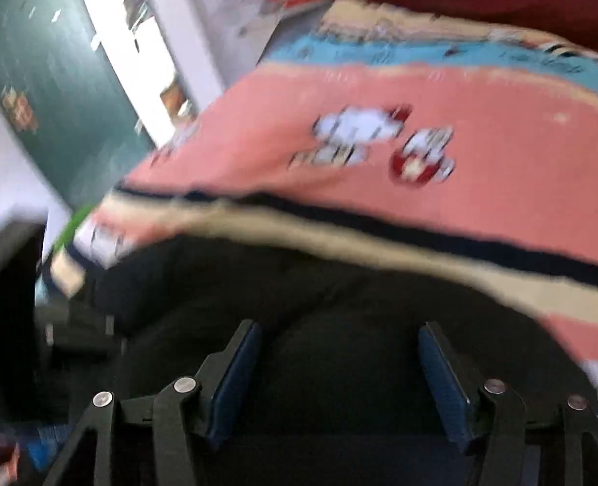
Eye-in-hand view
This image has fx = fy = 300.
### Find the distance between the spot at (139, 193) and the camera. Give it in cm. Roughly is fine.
53 centimeters.

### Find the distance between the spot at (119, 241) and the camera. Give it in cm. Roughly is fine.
45 centimeters.

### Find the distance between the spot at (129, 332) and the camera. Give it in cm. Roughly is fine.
18 centimeters.

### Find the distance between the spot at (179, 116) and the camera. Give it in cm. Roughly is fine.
243 centimeters.

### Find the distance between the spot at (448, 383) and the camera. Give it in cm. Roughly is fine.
7 centimeters.

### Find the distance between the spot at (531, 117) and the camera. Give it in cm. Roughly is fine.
38 centimeters.

